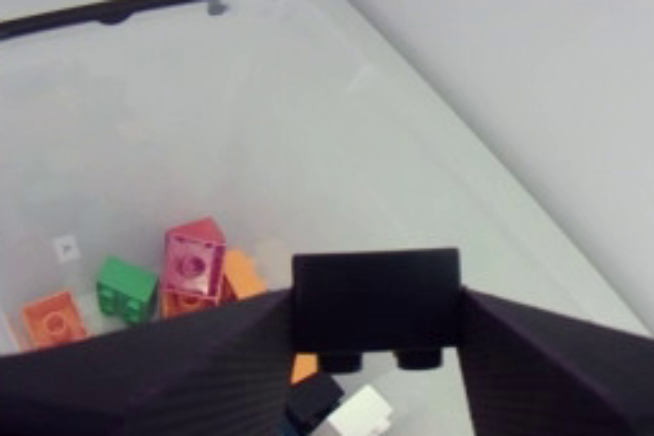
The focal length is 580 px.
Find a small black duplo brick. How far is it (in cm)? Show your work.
Position in the image: (376, 287)
Opposite edges: (377, 251), (381, 349)
Size in the image = √((381 - 377)² + (349 - 251)²) = 98 px
True size ≈ 1.8 cm
Depth = focal length × true size / size in the image = 580 × 1.8 / 98 = 10.7 cm
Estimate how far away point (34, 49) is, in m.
0.20
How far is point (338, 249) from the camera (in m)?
0.27
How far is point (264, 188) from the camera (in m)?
0.30
